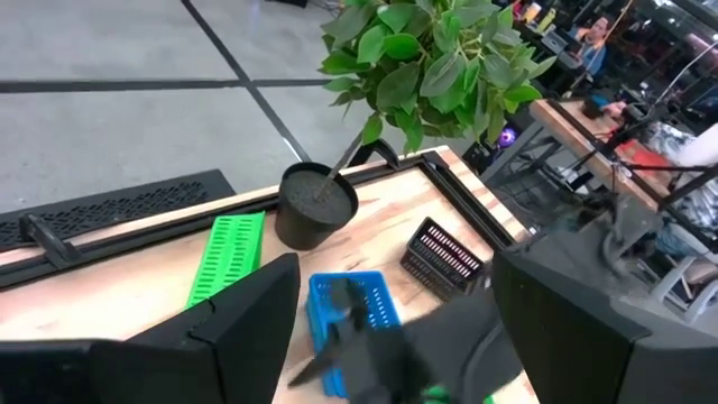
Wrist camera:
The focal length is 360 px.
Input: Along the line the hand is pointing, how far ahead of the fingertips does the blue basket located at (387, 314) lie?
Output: 32.9 cm
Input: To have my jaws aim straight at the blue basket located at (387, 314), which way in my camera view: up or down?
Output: down
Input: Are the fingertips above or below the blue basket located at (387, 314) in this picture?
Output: above
